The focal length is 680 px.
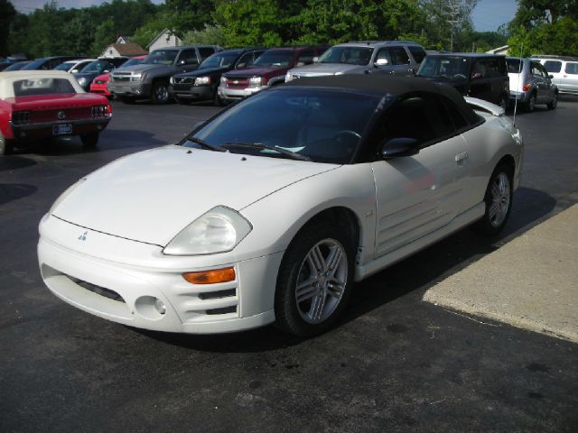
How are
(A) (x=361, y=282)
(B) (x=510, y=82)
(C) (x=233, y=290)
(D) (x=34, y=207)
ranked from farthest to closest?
(B) (x=510, y=82) > (D) (x=34, y=207) > (A) (x=361, y=282) > (C) (x=233, y=290)

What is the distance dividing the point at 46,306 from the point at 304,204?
6.76ft

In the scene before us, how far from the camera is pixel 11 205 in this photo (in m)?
7.79

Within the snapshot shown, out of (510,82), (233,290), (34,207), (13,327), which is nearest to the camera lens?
(233,290)

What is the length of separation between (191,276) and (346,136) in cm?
165

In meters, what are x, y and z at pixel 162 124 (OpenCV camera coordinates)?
(-3.03, -2.19, 16.19)

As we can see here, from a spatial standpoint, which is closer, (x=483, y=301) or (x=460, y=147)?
(x=483, y=301)

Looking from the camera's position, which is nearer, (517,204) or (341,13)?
(517,204)

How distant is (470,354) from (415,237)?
118 cm

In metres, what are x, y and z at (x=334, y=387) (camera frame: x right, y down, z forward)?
(0.24, 0.89, 3.54)

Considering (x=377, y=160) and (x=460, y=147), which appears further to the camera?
(x=460, y=147)

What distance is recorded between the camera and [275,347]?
402 cm

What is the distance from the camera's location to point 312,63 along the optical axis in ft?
64.3

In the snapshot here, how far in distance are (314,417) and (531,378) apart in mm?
1236

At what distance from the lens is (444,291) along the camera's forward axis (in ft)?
15.5

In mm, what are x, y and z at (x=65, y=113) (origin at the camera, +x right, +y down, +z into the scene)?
(-3740, -1730, 11344)

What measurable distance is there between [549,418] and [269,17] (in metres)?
34.5

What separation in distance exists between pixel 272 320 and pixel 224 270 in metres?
0.47

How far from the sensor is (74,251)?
3.81 metres

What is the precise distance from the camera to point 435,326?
4.31 metres

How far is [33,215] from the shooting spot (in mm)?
7309

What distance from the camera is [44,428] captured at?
10.4 ft

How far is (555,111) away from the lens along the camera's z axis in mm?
20844
